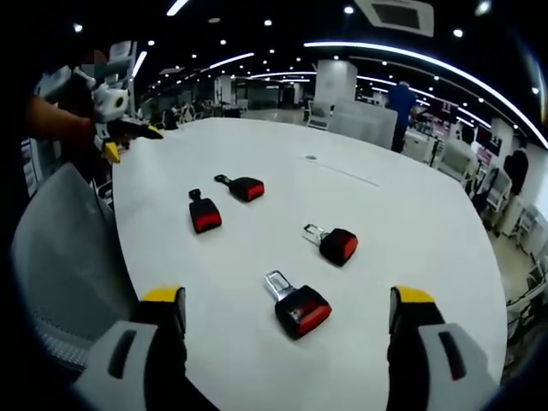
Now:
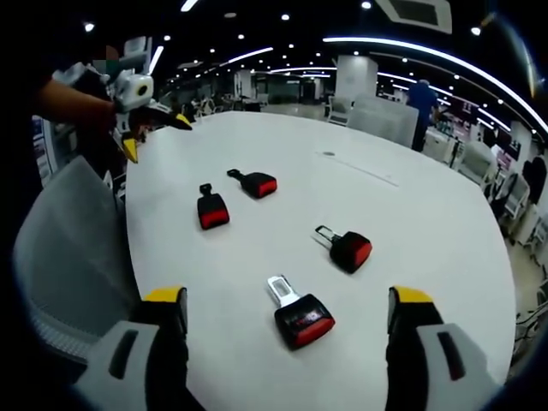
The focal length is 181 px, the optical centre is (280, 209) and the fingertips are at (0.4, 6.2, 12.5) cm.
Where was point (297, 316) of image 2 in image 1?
[296, 307]
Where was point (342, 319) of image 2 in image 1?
[337, 306]
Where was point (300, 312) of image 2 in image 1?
[299, 303]
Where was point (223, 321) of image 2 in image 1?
[222, 320]
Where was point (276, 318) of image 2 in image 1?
[276, 311]
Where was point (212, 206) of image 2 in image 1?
[204, 210]
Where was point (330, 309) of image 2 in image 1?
[325, 298]
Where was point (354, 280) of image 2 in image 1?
[344, 272]
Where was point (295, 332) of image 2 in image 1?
[297, 321]
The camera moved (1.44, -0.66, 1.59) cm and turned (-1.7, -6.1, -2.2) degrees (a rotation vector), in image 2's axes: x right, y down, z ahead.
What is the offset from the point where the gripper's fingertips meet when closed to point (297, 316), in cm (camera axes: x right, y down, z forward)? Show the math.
Match in image 1: (296, 307)
Lens distortion: large, but it has little effect on this depth
With the camera's turn undone = (296, 307) rotated by (1.7, 6.1, 2.2) degrees = (312, 302)
Disparity in x = 312 - 297 = 15 px
Pixels from centre = 312 - 280 = 32 px
Depth = (focal length * move right - pixels from centre * move ahead) / disparity = (181 * 1.44 - 32 * 1.59) / 15 = (260.64 - 50.88) / 15 = 209.76 / 15 = 14.0 cm
Right of the camera: about 1.5 cm
Down from the camera: about 9.6 cm
Offset = (right, down, depth) - fingertips = (1.5, 9.6, 14.0) - (0.4, 6.2, 12.5) = (1.1, 3.4, 1.5) cm
Between the fingers? no
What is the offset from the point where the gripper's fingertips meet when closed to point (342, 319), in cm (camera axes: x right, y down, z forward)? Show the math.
Match in image 1: (337, 306)
Lens distortion: too large to triangulate
Depth: about 16.4 cm
Right of the camera: about 6.8 cm
Down from the camera: about 12.2 cm
Offset = (right, down, depth) - fingertips = (6.8, 12.2, 16.4) - (0.4, 6.2, 12.5) = (6.4, 6.0, 3.9) cm
Between the fingers? no
